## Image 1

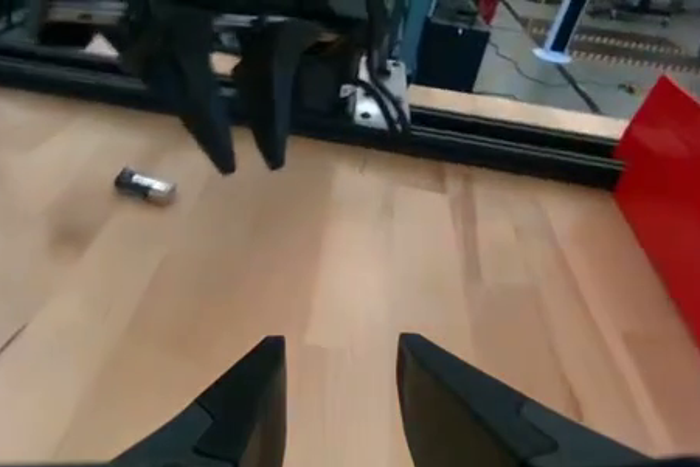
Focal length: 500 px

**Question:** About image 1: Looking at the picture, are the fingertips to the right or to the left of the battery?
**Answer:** right

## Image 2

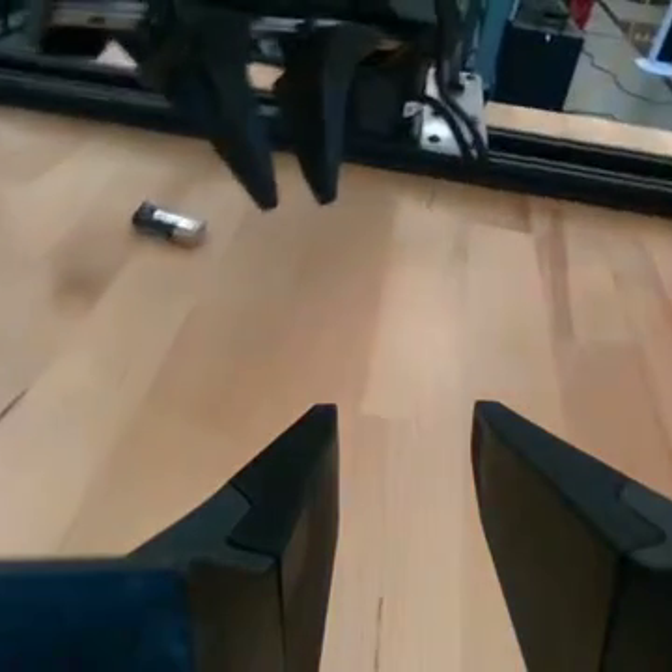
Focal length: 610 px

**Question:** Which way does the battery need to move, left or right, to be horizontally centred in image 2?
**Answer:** right

